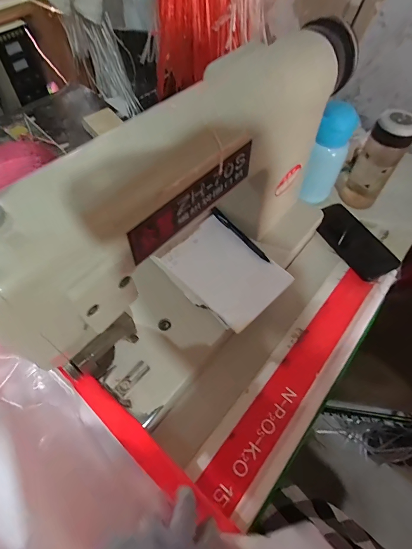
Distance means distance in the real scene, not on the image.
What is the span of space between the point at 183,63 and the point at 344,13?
1.311 feet

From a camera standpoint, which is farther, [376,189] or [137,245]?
[376,189]

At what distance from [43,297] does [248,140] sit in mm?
233

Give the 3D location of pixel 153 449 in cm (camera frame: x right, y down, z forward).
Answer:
(-5.8, 19.3, 35.2)

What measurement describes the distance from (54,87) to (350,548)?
201.1 centimetres

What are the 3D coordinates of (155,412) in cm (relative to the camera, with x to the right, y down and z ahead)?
(-5.9, 16.2, 37.4)

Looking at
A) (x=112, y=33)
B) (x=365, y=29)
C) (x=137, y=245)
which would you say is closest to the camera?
(x=137, y=245)

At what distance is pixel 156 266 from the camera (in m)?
0.477

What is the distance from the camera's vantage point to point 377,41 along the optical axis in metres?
0.736

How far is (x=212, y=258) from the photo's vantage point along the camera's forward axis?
19.03 inches

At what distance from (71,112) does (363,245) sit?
119.7 centimetres

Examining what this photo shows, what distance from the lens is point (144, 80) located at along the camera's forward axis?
1197 mm

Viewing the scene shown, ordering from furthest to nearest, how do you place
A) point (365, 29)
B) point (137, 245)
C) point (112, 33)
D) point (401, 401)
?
point (112, 33)
point (401, 401)
point (365, 29)
point (137, 245)

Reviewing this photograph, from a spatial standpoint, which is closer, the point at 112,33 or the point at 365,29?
the point at 365,29

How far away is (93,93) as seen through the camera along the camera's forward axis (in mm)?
1379

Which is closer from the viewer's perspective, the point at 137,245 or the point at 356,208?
the point at 137,245

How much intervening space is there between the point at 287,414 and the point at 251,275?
0.637 feet

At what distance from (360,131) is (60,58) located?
4.890 ft

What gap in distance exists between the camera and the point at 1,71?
122.6 centimetres

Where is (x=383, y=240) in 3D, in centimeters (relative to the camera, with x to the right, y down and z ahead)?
(33.1, -6.3, 59.4)

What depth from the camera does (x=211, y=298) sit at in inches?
17.46

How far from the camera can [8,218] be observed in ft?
0.683

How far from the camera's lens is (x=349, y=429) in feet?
3.291
